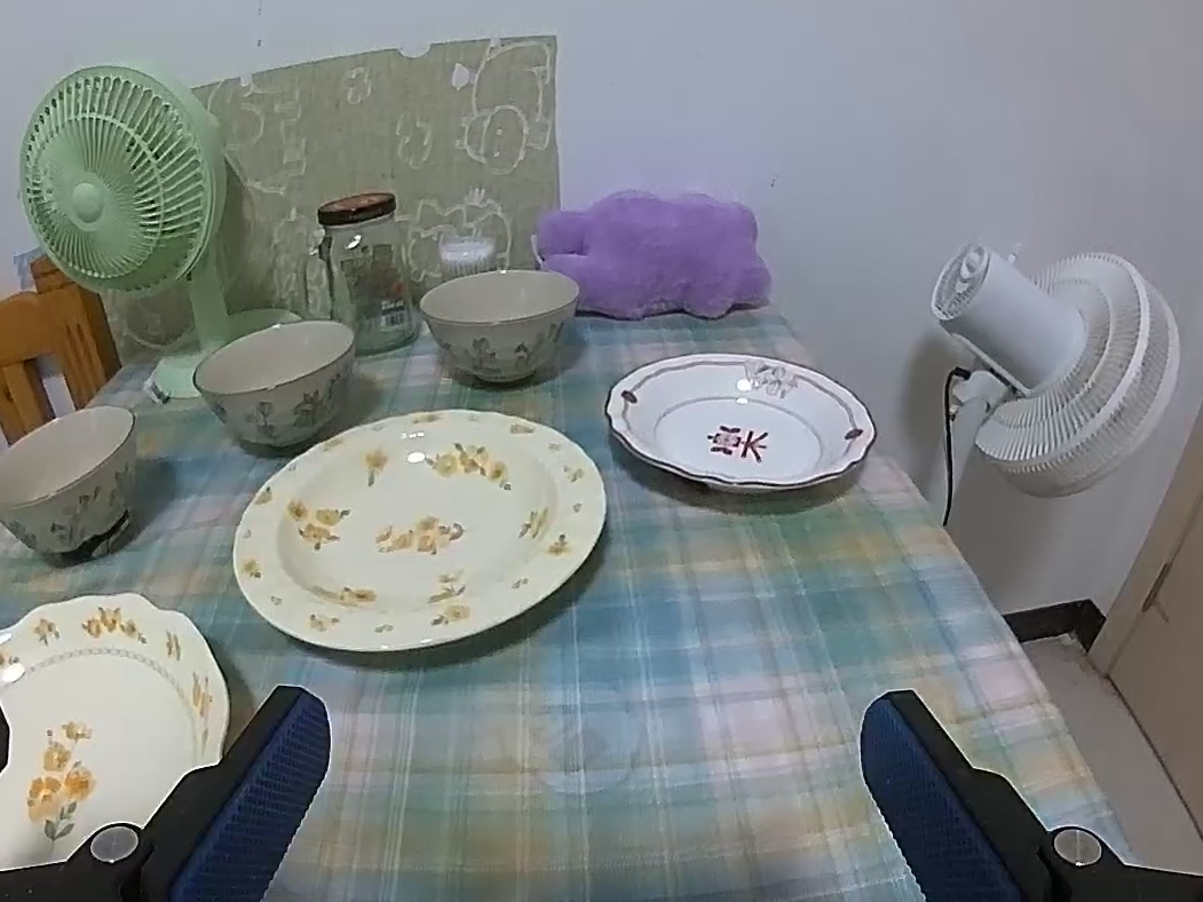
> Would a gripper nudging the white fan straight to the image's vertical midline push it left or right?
left
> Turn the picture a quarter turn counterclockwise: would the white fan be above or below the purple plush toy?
above
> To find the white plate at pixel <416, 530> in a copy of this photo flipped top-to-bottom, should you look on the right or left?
left
